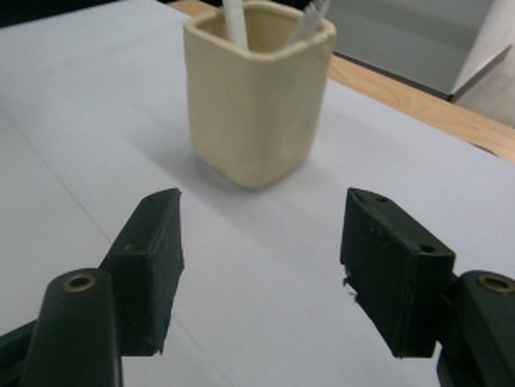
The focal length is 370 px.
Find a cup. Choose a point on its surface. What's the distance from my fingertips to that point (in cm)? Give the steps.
Where the fingertips would meet: at (258, 217), depth ≈ 11.2 cm
Cup: at (256, 87), depth ≈ 21.5 cm
Ahead = object depth - fingertip depth = 21.5 - 11.2 = 10.3 cm
Right of the fingertips ≈ 0.7 cm
Down from the fingertips ≈ -7.0 cm
Total distance = sqrt(ahead^2 + right^2 + down^2) = sqrt(10.3^2 + 0.7^2 + (-7.0)^2) = 12.5 cm
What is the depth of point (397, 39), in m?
1.576
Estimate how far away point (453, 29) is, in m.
1.408
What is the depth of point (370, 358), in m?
0.194
